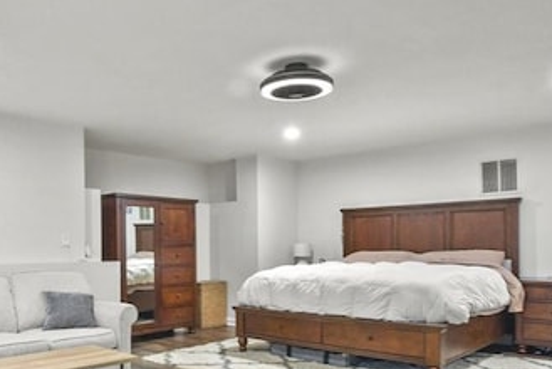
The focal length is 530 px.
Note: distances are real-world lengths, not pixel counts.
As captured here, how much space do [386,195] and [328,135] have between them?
1451 mm

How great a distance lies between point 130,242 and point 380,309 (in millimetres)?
3065

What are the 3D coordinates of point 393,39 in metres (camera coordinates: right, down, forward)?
(0.70, -0.87, 3.52)

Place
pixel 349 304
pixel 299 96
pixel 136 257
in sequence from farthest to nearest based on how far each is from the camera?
pixel 136 257, pixel 349 304, pixel 299 96

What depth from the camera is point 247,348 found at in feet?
18.2

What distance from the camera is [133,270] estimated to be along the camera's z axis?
6154 mm

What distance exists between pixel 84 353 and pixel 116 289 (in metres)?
2.17

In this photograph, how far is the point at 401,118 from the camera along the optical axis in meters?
5.63

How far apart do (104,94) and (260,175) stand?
134 inches

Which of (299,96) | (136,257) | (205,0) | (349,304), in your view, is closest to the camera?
(205,0)

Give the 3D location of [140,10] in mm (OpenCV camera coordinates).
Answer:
(-742, -923, 2911)

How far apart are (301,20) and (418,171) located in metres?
4.27

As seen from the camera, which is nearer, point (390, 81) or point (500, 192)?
point (390, 81)

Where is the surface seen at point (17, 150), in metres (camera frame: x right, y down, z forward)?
(-2.45, -0.33, 4.83)

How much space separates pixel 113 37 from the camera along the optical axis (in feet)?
10.6

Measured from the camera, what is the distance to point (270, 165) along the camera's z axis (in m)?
7.69

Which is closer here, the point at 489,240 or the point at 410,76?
the point at 410,76

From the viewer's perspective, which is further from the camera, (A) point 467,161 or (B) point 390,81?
(A) point 467,161

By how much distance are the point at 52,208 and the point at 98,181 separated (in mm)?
1620

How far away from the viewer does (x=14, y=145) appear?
189 inches

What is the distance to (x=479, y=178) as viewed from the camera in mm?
6604

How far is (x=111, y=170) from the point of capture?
22.4 feet

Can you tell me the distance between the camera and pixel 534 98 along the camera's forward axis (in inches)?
199
